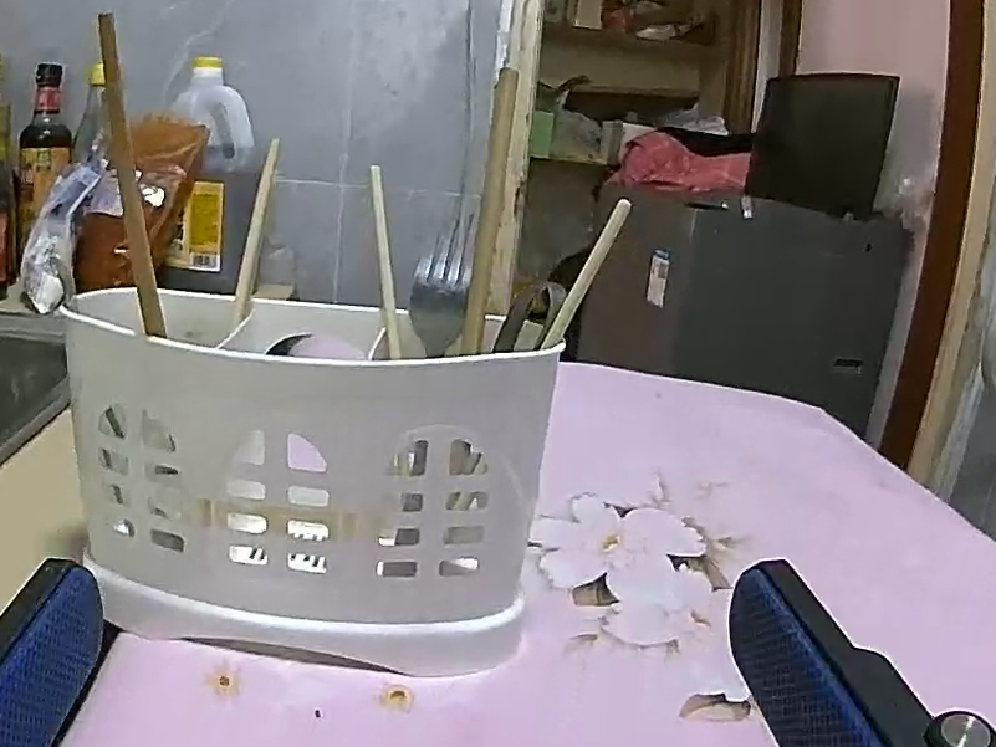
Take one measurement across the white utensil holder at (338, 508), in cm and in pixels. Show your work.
True size ≈ 13.8 cm
Opposite edges: (269, 645), (318, 304)
Size in the image = √((318 - 269)² + (645 - 304)²) = 345 px
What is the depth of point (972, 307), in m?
0.870
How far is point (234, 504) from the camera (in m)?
0.259
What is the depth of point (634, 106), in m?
2.003
